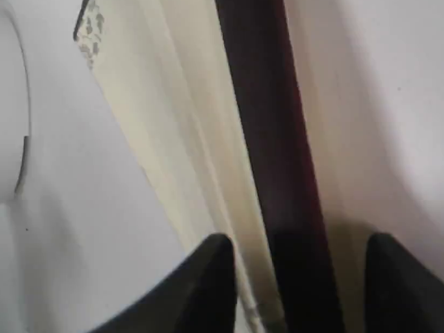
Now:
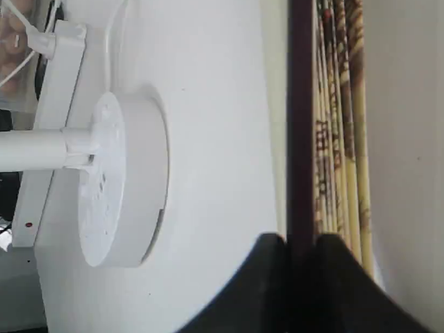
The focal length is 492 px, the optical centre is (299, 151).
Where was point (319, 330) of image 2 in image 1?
on the gripper
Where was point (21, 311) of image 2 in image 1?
out of view
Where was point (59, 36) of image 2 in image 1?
out of view
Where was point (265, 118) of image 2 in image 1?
[120, 20]
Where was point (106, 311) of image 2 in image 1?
out of view
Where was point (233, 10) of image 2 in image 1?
out of view
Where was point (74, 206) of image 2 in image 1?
out of view
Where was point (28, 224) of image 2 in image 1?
out of view
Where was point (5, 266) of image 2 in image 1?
out of view
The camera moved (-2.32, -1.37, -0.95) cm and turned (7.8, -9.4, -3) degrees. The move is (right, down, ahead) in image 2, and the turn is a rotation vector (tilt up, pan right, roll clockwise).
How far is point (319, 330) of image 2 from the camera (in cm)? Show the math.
In image 1: it moves with the camera, so can't triangulate
Depth by eye: about 10.1 cm
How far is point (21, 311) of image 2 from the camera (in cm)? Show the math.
In image 1: out of view, so can't triangulate
Depth by eye: about 128.5 cm
